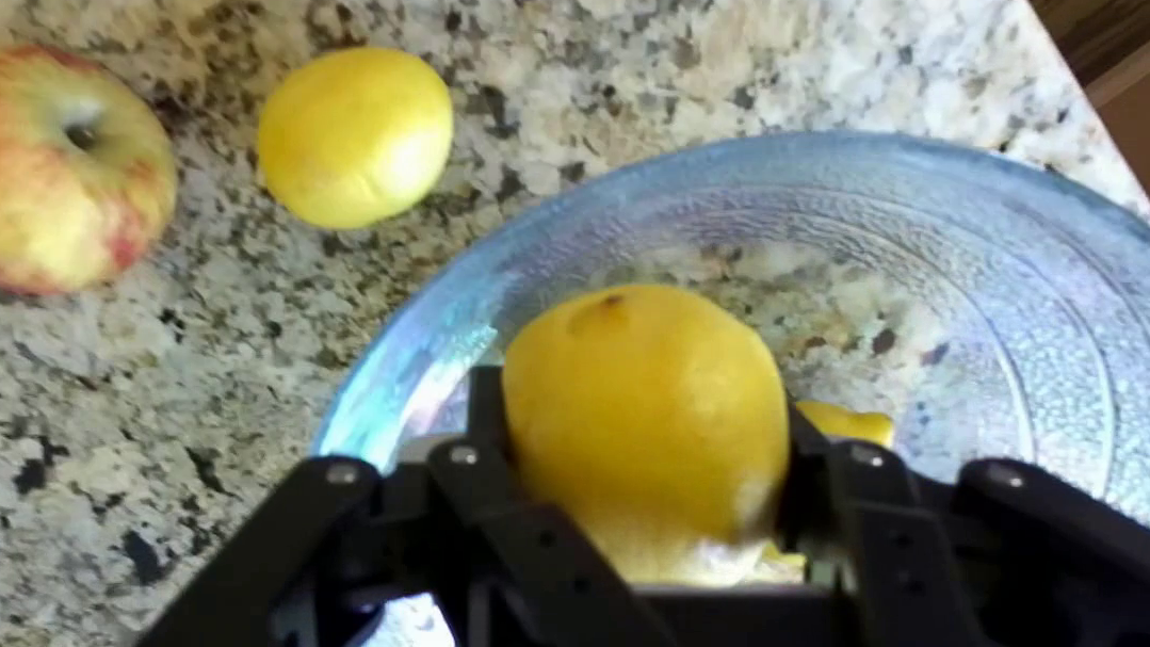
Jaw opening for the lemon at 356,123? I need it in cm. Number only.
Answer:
6.4
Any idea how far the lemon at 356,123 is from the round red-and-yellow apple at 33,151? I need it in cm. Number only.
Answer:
9.7
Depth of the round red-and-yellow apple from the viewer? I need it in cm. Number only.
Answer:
23.6
